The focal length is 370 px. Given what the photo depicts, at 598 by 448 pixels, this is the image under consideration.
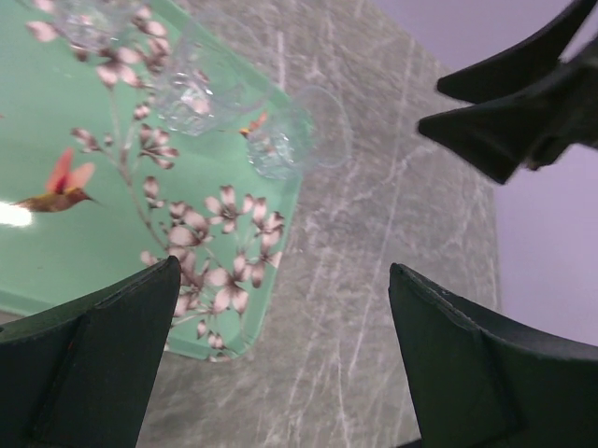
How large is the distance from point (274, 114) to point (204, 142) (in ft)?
0.352

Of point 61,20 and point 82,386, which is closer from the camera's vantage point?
point 82,386

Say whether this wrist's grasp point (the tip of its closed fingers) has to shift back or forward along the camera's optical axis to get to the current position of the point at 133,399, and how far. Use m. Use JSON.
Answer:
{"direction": "back", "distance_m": 0.040}

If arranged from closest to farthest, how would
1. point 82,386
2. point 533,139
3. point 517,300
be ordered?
point 82,386, point 533,139, point 517,300

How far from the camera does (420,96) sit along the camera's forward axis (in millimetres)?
686

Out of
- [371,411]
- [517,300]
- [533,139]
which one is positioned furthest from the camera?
[517,300]

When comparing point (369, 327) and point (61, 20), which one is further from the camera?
point (369, 327)

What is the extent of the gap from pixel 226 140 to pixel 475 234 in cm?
59.1

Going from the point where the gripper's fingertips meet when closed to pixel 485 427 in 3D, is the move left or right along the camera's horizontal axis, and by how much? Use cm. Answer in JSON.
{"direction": "right", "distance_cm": 4.4}

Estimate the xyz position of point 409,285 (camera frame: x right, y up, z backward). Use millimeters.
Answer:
(37, -20, -121)

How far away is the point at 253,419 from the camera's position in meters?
0.372

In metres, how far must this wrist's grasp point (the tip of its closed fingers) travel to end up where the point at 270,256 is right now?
0.251

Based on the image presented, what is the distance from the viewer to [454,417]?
0.282 feet

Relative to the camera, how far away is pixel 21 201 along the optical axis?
0.266 meters

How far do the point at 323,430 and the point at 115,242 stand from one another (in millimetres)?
318

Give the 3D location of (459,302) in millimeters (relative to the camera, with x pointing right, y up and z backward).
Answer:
(44, -21, -99)

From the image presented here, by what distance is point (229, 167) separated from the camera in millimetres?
388

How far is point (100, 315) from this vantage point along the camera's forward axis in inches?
3.59

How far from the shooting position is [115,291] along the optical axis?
10.6 centimetres

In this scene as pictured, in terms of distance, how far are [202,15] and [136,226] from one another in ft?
0.809

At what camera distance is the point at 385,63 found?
62.3 centimetres

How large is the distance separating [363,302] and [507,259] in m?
0.506

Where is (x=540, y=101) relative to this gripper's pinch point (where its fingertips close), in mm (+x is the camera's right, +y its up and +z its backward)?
(158, 96, -78)

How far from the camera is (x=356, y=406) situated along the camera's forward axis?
0.468 meters

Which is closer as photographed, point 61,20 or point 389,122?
point 61,20

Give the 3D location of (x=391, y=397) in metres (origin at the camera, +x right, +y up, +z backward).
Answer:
(0.132, -0.242, -0.515)

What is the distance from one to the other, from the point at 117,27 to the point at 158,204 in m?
0.166
